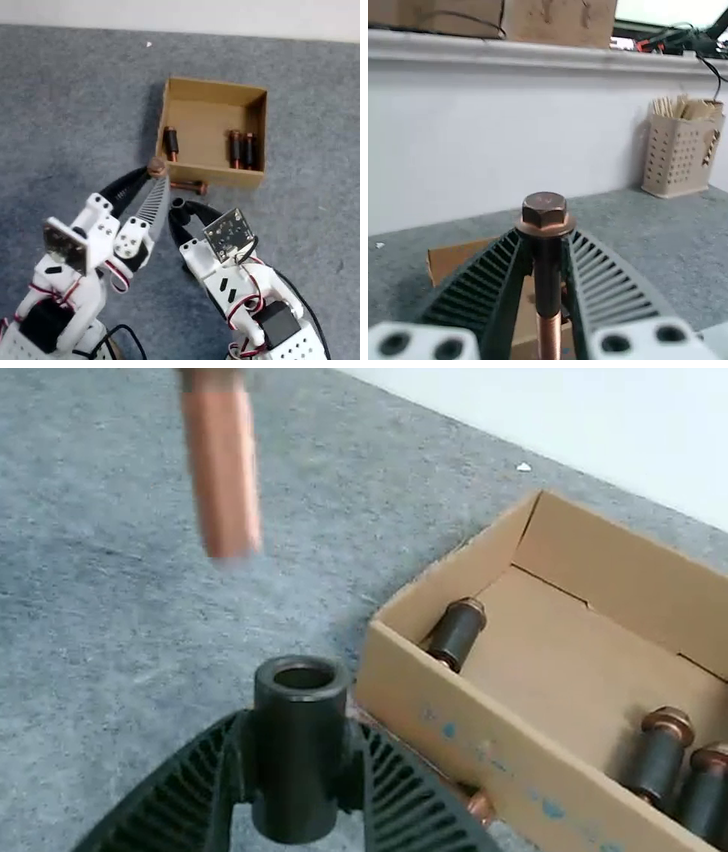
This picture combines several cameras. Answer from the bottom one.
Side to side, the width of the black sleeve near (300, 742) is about 1.9cm.
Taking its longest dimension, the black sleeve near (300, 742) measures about 3.8cm.
